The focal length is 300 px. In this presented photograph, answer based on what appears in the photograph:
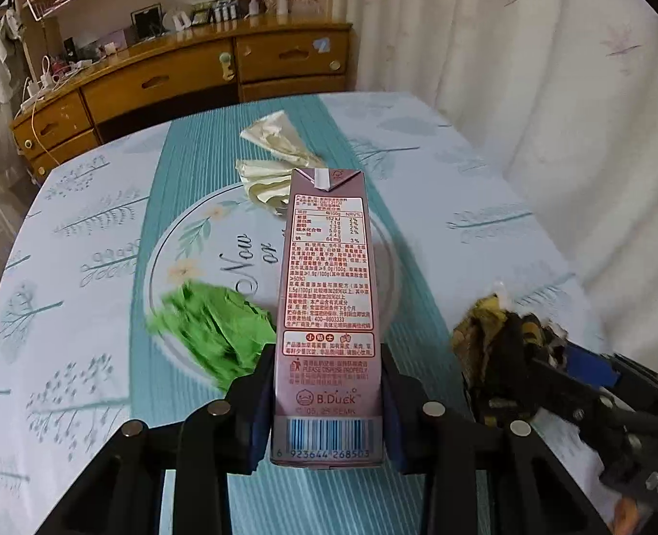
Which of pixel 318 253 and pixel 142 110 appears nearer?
pixel 318 253

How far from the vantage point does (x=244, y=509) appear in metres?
0.121

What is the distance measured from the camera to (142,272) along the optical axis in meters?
0.209

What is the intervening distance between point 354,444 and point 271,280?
14.5cm

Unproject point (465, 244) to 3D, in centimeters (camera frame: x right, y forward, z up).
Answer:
(12.0, 24.1, 2.1)

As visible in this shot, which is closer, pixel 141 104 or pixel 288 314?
pixel 288 314

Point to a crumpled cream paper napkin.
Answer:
[275, 165]

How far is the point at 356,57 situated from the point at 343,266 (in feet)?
2.769

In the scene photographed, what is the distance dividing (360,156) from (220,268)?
191 mm

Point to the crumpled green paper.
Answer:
(217, 324)

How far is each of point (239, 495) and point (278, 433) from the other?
3.71 inches

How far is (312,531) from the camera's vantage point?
116mm

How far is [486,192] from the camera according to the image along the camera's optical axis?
28.8 cm

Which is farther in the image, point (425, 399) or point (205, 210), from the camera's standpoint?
point (205, 210)

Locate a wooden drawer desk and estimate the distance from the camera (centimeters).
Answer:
(169, 83), 63.6 centimeters

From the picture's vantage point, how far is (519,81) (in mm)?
281

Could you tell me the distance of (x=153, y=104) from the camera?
26.28 inches

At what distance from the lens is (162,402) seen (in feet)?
0.504

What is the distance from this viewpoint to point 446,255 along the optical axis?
232mm

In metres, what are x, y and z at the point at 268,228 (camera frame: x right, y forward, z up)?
(-0.050, 0.239, 0.032)
